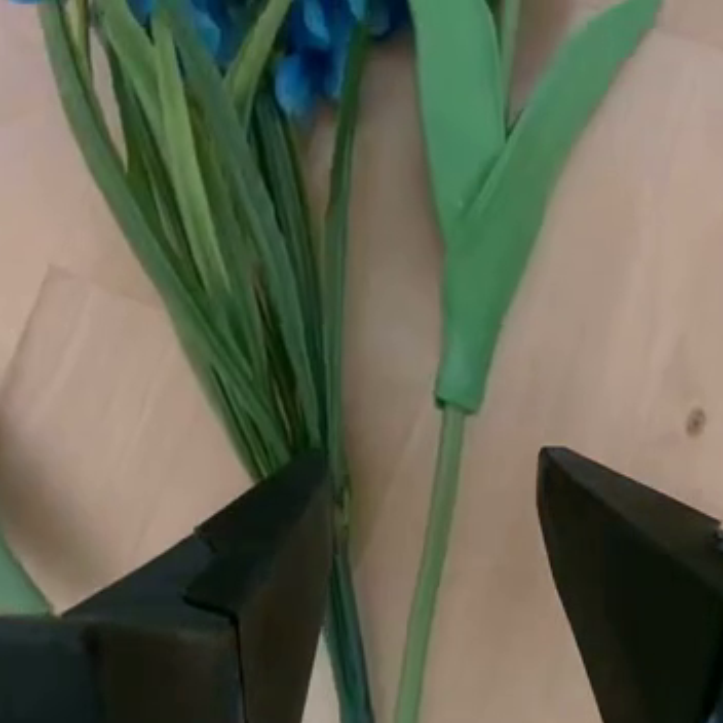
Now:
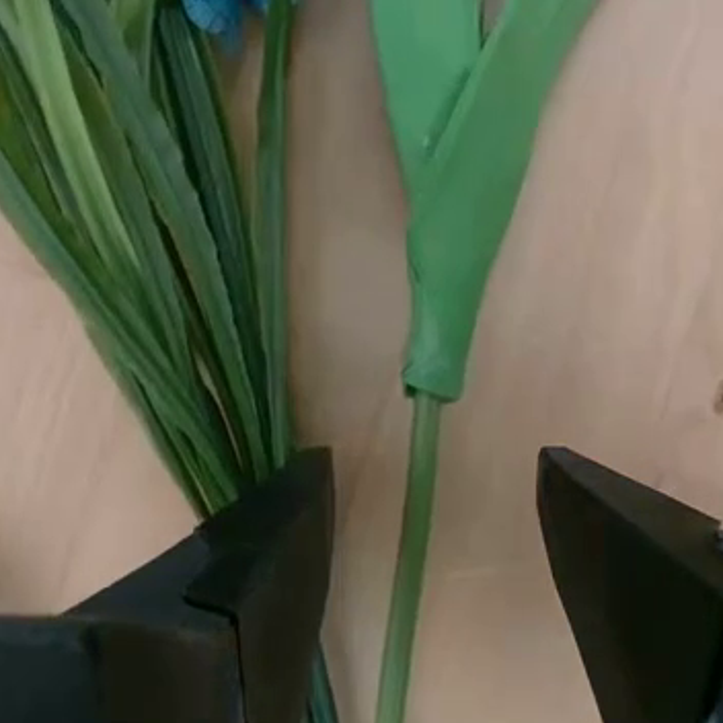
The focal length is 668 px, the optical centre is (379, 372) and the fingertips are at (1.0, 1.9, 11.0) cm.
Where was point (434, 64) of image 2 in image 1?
[465, 150]
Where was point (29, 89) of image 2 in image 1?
[158, 154]
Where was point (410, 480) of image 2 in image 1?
[436, 479]
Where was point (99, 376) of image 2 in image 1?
[184, 381]
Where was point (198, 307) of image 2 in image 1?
[268, 328]
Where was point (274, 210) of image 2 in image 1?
[339, 253]
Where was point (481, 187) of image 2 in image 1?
[501, 245]
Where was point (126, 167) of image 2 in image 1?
[228, 217]
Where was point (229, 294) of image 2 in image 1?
[302, 316]
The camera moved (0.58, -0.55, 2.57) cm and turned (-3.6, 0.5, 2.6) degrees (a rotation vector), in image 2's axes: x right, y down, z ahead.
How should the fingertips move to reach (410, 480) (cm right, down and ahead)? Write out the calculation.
Same point in image 1: (436, 479)
Lens distortion: small
Corrected for the turn = (436, 479) rotated by (3.6, -0.5, -2.6) degrees = (434, 434)
Shift in y = 434 − 480 = -46 px
Pixels from centre = 434 − 372 = 62 px
Depth = (focal length × move down − pixels from centre × move ahead) ÷ shift = (668 × (-0.55) − 62 × 2.57) ÷ (-46) = (-367.4 − 159.34) ÷ (-46) = -526.74 ÷ (-46) = 11.5 cm
Right of the camera = (x − centre x) × depth ÷ focal length = (410 − 379) × 11.5 ÷ 668 = 0.5 cm
Down from the camera = (y − centre y) × depth ÷ focal length = (480 − 372) × 11.5 ÷ 668 = 1.9 cm
From the fingertips = (right, down, depth) − fingertips = (0.5, 1.9, 11.5) − (1.0, 1.9, 11.0) = (-0.5, 0.0, 0.5) cm
Is that point where the fingertips would close? yes
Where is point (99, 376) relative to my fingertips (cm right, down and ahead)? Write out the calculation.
Same point in image 1: (184, 381)
Lens distortion: small
Corrected for the turn = (184, 381) rotated by (3.6, -0.5, -2.6) degrees = (177, 348)
Shift in x = 177 − 99 = 78 px
Pixels from centre = 177 − 379 = -202 px
Depth = (focal length × move right − pixels from centre × move ahead) ÷ shift = (668 × 0.58 − (-202) × 2.57) ÷ 78 = (387.44 − (-519.14)) ÷ 78 = 906.58 ÷ 78 = 11.6 cm
Right of the camera = (x − centre x) × depth ÷ focal length = (99 − 379) × 11.6 ÷ 668 = -4.9 cm
Down from the camera = (y − centre y) × depth ÷ focal length = (376 − 372) × 11.6 ÷ 668 = 0.1 cm
From the fingertips = (right, down, depth) − fingertips = (-4.9, 0.1, 11.6) − (1.0, 1.9, 11.0) = (-5.9, -1.8, 0.6) cm
Is that point where the fingertips would close? no
